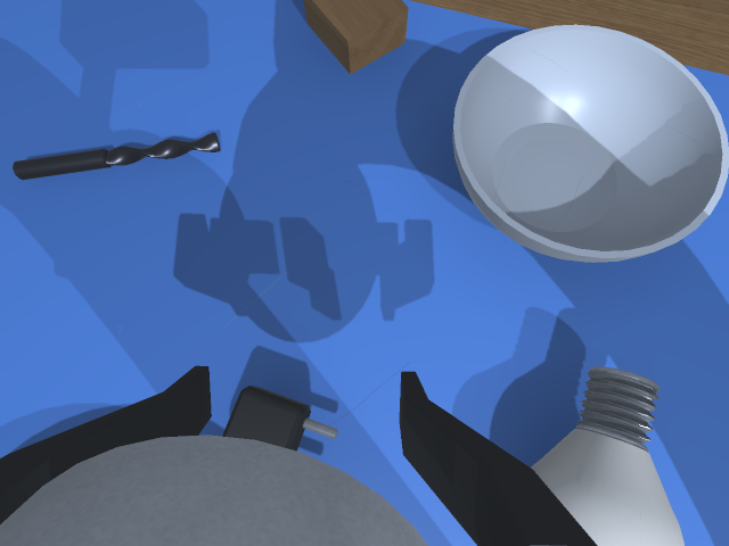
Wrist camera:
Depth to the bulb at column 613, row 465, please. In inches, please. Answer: 6.0
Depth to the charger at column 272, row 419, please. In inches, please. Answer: 7.0
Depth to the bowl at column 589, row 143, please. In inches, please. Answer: 9.3
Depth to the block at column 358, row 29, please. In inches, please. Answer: 9.3
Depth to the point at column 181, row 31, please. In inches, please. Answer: 10.6
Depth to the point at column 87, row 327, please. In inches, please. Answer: 8.5
